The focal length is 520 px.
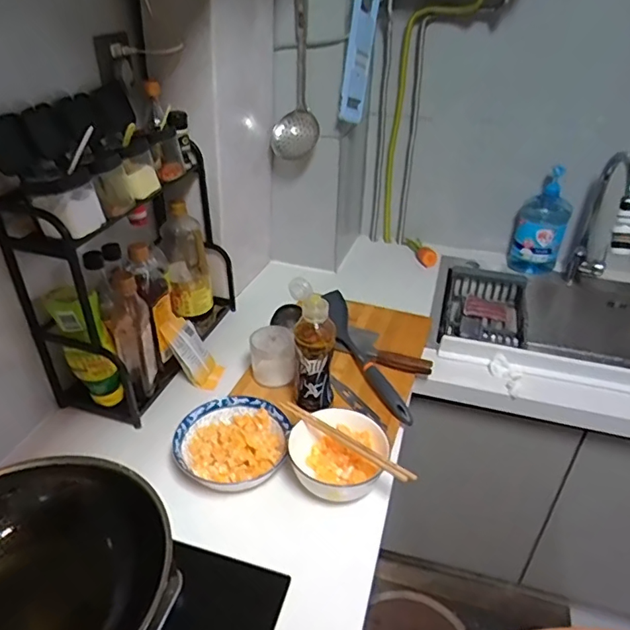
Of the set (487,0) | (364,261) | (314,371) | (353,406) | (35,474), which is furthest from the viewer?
(364,261)

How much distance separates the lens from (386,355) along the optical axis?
100.2cm

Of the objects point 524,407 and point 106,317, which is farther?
point 524,407

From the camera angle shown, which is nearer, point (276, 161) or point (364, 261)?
point (276, 161)

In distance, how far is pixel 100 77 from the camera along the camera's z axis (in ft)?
2.854

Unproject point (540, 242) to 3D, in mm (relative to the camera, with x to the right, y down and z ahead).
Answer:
(560, -180, 1286)

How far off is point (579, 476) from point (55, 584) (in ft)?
3.318

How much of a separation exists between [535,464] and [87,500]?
2.982 feet

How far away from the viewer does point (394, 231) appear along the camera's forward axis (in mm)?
1486

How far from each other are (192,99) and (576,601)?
4.898 feet

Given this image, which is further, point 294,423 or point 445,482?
point 445,482

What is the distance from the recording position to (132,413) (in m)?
0.863

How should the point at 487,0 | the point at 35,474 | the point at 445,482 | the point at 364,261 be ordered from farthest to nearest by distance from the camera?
1. the point at 364,261
2. the point at 445,482
3. the point at 487,0
4. the point at 35,474

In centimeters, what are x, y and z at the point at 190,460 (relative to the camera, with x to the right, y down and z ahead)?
(-19.1, 22.4, 79.8)

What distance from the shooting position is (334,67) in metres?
1.049

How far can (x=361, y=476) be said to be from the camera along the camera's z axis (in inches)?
30.75

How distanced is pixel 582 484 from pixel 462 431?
0.288 m

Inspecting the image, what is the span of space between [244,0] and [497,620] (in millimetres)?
1584

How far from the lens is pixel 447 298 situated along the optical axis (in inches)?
52.02

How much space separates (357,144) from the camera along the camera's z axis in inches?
52.99

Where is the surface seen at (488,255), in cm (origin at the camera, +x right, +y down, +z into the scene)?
(47.5, -16.2, 141.8)

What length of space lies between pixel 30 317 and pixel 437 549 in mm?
1150

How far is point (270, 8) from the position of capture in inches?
40.50
